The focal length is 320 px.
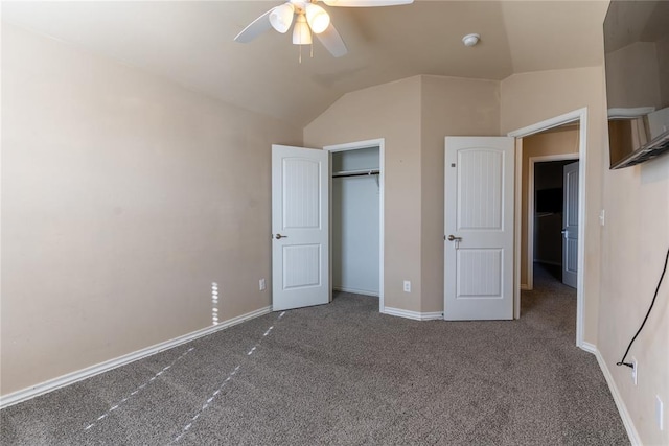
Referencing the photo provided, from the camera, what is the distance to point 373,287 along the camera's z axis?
4.44 metres

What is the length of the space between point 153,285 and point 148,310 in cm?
20

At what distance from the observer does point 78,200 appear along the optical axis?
218cm

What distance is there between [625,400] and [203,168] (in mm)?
3416

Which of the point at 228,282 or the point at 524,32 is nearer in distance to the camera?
the point at 524,32

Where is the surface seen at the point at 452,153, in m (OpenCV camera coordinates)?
(1.21, -0.72, 3.26)

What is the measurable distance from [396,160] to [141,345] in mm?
2945

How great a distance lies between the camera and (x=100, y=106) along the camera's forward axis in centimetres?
229

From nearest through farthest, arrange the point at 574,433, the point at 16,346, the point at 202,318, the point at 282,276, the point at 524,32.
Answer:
1. the point at 574,433
2. the point at 16,346
3. the point at 524,32
4. the point at 202,318
5. the point at 282,276

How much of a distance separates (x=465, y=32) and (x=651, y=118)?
5.65 ft

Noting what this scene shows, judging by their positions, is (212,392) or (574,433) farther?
(212,392)

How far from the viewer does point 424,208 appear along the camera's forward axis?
336 cm

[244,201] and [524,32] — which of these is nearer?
[524,32]

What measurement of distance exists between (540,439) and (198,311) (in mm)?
2691

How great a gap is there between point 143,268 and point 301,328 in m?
1.51

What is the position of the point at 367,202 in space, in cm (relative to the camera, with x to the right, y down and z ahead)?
(46, -30, 447)

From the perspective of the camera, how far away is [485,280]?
3293 mm

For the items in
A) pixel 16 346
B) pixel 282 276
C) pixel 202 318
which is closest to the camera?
pixel 16 346

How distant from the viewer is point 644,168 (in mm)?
1561

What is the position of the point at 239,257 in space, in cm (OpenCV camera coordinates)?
(-100, 36, 335)

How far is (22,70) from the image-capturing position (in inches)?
76.0

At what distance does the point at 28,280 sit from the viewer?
1.97 m

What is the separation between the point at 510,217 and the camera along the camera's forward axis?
3.24 metres
